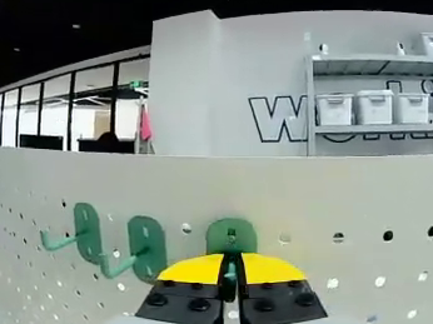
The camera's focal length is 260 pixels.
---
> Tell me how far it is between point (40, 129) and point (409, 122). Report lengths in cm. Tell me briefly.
Somewhere around 565 centimeters.
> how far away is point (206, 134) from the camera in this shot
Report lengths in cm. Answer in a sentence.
That's 262 centimeters.
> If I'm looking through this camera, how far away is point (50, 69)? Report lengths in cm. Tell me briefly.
Somewhere near 402 centimeters.
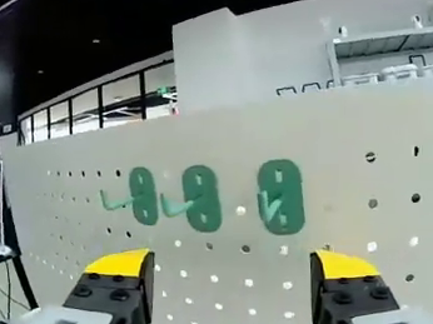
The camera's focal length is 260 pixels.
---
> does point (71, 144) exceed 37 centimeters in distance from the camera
no
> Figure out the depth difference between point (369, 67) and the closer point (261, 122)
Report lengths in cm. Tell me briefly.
Estimated 195 centimeters.
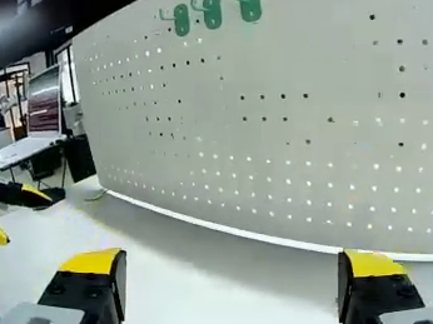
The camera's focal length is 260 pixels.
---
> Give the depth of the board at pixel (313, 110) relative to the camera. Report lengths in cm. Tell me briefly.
About 26 centimeters.
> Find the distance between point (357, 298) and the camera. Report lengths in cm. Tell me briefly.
Maybe 7 centimeters.
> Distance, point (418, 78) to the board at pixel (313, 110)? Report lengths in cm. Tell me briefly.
Roughly 12 centimeters in a straight line.
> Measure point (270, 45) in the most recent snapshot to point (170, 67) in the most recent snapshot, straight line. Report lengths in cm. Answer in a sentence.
My estimate is 15 centimeters.
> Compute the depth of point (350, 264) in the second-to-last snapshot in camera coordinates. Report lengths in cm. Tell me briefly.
Looks like 9 centimeters.
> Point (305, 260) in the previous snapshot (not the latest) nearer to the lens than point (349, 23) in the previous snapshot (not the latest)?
yes
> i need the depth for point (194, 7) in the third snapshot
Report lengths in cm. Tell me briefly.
30 centimeters or so.
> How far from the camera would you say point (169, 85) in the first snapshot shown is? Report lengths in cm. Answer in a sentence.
Point (169, 85) in the first snapshot shown sits about 269 centimeters away.
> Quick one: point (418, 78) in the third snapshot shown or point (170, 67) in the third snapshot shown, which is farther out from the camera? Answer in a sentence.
Point (170, 67) in the third snapshot shown lies farther out.
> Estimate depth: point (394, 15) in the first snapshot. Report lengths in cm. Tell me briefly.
203 centimeters, roughly.
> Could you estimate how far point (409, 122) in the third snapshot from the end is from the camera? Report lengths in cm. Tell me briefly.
Somewhere near 164 centimeters.
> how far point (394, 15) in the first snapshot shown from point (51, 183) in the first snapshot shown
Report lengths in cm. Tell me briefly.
About 314 centimeters, straight-line.
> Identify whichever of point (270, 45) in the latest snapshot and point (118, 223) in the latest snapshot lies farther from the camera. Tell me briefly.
Looks like point (118, 223) in the latest snapshot.
